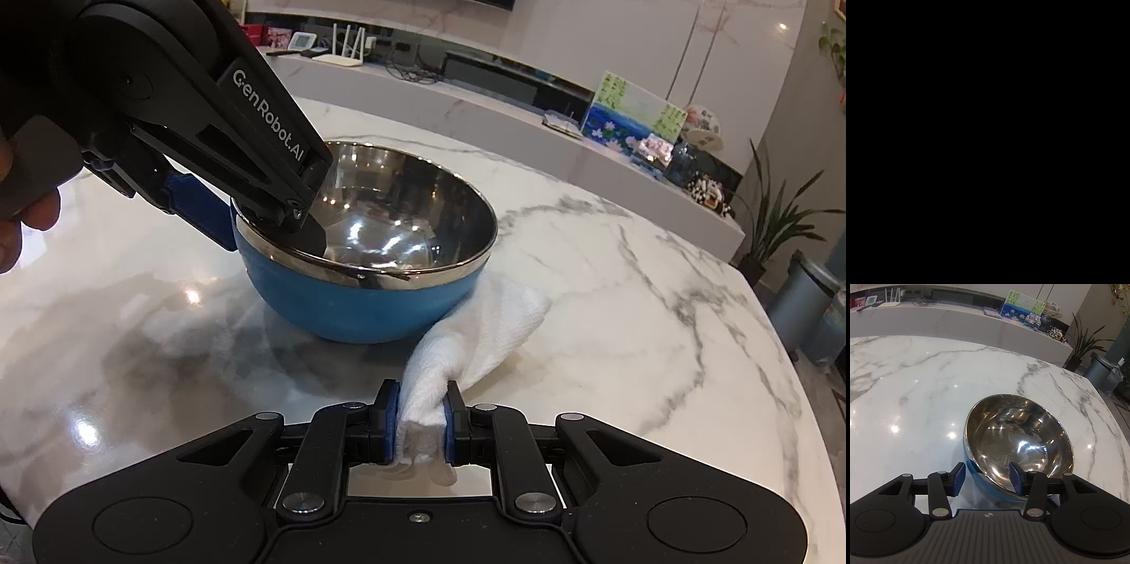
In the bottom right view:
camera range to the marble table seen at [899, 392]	24 cm
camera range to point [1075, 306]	119 cm
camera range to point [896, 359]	29 cm
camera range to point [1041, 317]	127 cm
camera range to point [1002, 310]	124 cm
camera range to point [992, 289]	108 cm
